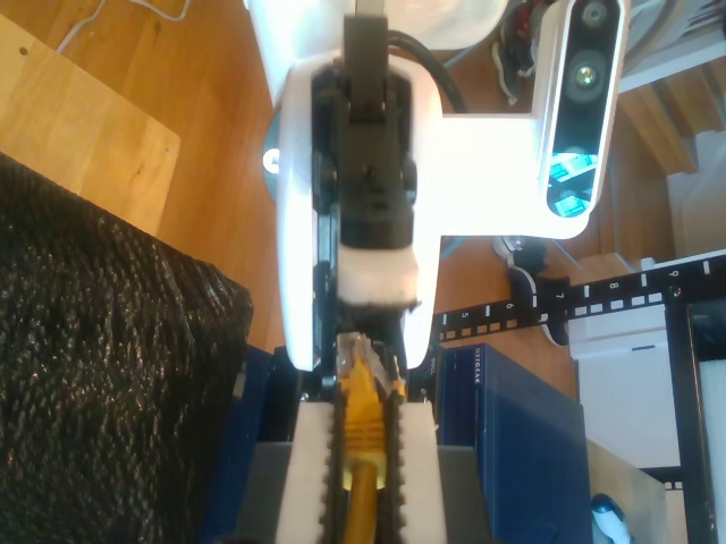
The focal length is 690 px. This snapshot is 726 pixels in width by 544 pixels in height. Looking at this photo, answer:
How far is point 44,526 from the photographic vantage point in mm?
488

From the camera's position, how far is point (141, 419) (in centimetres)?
56.1

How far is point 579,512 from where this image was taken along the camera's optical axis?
0.668m

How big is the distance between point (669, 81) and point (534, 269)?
1.816 metres

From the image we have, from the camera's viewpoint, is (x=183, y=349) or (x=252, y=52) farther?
(x=252, y=52)

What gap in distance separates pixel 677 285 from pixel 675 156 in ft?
14.249

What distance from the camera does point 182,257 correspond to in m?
0.620

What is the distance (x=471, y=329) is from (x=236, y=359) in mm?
223

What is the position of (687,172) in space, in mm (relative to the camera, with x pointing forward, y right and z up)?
(4499, 2045, 624)

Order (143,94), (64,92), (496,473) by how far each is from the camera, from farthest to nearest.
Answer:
(143,94) → (64,92) → (496,473)

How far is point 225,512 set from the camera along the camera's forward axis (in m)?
0.652

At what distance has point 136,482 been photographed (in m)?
0.551

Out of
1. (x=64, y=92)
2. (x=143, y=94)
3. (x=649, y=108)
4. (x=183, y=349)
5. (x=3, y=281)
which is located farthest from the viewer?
(x=649, y=108)

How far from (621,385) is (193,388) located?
2866 mm

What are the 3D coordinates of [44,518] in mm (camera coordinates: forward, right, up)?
(488, -229, -175)

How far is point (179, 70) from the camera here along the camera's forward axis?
1.995 meters

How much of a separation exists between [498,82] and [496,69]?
2.27 inches

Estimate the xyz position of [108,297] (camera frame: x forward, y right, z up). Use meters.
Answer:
(0.551, -0.208, -0.022)

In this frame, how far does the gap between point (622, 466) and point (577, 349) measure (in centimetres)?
257.5

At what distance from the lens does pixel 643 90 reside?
155.80 inches

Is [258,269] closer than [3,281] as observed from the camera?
No

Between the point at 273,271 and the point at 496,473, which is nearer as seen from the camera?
the point at 496,473

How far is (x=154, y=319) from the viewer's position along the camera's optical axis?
58.3cm
